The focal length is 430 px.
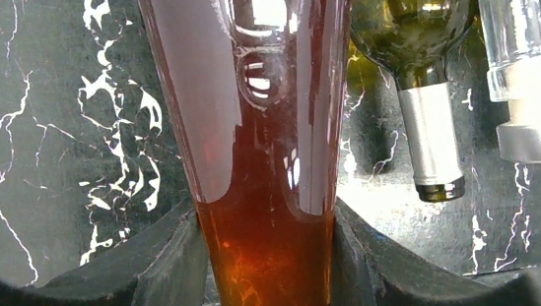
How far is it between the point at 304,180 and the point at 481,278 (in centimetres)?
26.9

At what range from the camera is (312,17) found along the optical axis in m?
0.106

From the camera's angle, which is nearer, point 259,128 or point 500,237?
point 259,128

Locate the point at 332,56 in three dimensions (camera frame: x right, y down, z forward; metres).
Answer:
(0.017, -0.026, 0.113)

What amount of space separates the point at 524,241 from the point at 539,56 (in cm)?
23.7

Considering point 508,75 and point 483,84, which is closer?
point 508,75

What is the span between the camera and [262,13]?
0.341 feet

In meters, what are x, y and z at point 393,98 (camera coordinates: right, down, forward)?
(0.088, -0.039, 0.303)

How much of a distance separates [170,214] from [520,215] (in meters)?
0.300

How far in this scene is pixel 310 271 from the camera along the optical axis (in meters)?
0.123

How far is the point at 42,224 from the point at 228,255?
0.209 meters

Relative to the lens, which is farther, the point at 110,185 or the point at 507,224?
the point at 507,224

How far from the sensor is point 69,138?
275 millimetres

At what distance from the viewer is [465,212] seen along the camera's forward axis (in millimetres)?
316

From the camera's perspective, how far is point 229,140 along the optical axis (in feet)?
0.365

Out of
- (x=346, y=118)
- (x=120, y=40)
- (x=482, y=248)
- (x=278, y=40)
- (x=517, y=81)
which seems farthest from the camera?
(x=482, y=248)

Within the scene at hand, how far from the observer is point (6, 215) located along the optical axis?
27.3 centimetres

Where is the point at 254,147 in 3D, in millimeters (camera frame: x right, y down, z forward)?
(-4, -2, 111)

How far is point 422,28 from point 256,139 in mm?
163

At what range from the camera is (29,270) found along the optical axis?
10.90 inches

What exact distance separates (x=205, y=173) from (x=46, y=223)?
20.9 cm

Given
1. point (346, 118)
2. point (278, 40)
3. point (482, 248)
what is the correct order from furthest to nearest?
point (482, 248)
point (346, 118)
point (278, 40)

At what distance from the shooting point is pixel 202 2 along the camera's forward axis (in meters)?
0.106
